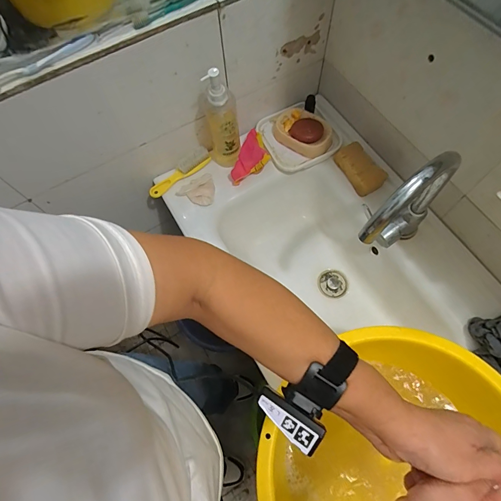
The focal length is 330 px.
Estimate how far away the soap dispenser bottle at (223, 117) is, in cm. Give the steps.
Opposite edges: (214, 67), (228, 167)
Real span ~ 20.6 cm
Span in the image = sqrt((228 - 214)**2 + (167 - 67)**2) = 101 px
Depth = focal length * real span / span in the image = 330 * 20.6 / 101 = 67.3 cm
